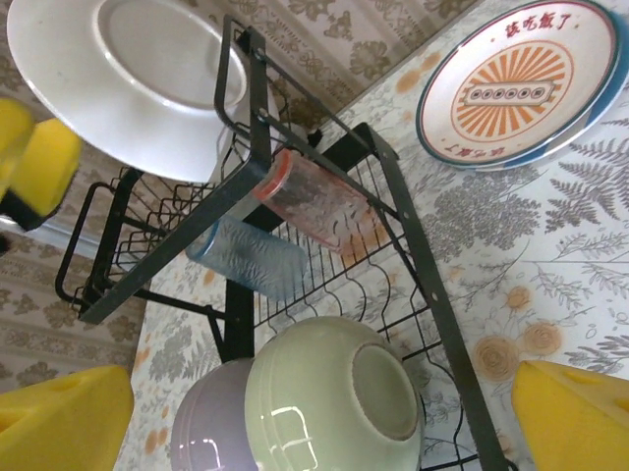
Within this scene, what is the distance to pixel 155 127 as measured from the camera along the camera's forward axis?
0.251 metres

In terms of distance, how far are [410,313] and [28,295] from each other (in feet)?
2.737

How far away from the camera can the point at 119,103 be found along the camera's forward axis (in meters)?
0.242

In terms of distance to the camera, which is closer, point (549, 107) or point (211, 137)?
point (211, 137)

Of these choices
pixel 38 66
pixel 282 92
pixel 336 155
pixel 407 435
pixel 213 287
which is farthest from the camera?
pixel 213 287

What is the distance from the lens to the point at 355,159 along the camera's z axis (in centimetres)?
52.3

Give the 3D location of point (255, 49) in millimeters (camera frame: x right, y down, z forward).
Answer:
(-55, -164, 337)

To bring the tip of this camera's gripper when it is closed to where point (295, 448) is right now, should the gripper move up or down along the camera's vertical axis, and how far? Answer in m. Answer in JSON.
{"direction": "down", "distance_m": 0.103}

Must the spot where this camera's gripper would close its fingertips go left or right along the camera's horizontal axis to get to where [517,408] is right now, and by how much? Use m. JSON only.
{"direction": "right", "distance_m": 0.048}

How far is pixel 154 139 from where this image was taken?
0.250m

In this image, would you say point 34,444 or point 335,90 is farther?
point 335,90

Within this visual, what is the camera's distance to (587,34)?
0.356 meters

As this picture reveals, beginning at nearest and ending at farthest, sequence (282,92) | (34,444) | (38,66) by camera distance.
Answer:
(34,444) → (38,66) → (282,92)

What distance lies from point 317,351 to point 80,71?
0.241 metres

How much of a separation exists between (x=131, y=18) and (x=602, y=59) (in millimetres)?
390

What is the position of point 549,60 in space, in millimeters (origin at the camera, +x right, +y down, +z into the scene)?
(235, -177, 384)

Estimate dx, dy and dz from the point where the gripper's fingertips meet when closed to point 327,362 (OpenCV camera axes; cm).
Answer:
(0.6, 5.4, 17.6)

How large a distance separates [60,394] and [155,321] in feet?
2.787

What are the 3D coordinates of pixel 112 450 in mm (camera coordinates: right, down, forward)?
(-47, 49, 86)

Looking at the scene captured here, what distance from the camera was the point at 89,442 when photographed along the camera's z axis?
0.257 ft

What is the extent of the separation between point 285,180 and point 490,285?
22.0cm

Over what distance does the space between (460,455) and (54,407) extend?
33.3 cm

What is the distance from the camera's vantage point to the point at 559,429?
78 millimetres

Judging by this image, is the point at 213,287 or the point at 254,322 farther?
the point at 213,287

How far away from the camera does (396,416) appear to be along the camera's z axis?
0.277 metres

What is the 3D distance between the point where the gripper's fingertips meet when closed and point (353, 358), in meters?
0.194

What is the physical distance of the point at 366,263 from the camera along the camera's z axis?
18.70 inches
